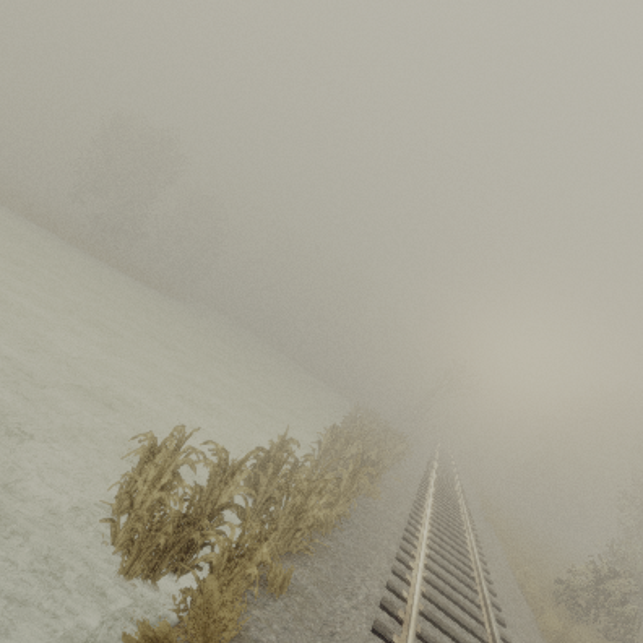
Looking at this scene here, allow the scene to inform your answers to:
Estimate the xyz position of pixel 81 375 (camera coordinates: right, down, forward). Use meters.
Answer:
(-6.12, 1.39, 12.57)

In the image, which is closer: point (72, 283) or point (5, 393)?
point (5, 393)

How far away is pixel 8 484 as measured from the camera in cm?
670

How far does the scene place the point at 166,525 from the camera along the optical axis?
6205 mm

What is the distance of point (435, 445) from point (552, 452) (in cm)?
1408

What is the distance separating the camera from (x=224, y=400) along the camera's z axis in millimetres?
20352

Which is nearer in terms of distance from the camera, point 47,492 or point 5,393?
point 47,492

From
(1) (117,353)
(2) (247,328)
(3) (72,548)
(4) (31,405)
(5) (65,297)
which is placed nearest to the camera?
(3) (72,548)

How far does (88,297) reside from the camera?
75.2 feet

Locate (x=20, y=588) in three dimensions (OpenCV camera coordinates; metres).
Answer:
(-3.22, 2.85, 5.26)

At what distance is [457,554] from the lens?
15.0 m

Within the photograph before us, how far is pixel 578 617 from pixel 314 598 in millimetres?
15425

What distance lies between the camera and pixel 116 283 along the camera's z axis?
32.6m

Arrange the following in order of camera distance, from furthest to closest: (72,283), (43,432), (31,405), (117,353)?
(72,283)
(117,353)
(31,405)
(43,432)

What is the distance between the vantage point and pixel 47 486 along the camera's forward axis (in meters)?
7.27

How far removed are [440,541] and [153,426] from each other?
8.89 meters

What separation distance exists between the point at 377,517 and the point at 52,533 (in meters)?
9.61

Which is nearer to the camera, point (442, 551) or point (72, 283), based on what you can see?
point (442, 551)

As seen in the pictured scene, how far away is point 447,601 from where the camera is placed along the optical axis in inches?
423

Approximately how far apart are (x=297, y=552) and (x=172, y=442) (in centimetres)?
301
